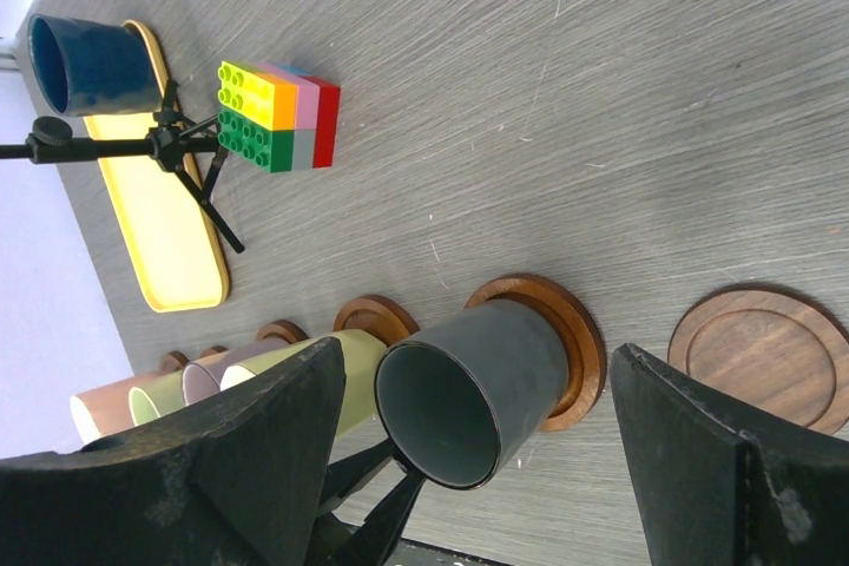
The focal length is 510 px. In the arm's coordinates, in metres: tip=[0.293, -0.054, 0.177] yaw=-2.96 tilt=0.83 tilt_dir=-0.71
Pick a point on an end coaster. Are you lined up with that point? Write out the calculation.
End coaster: at (762, 344)
Spot straight below the gripper: (651, 257)
Gap right in the picture ≈ 0.061 m
Gap up in the picture ≈ -0.038 m
Picture right, in the arm's axes = (cos(yaw), sin(yaw)) = (cos(-2.96), sin(-2.96)) = (-0.984, -0.181)
Picture up, in the arm's axes = (-sin(yaw), cos(yaw)) = (0.181, -0.984)
Move = gap right × picture right + gap up × picture up = 0.061 × (-0.984, -0.181) + (-0.038) × (0.181, -0.984) = (-0.067, 0.026) m
New position = tip + move = (0.293, -0.054) + (-0.067, 0.026) = (0.226, -0.028) m
Distance to move = √((-0.067)² + 0.026²) = 0.072 m
Lined up (within 0.02 m)? 0.072 ≥ 0.02, so no
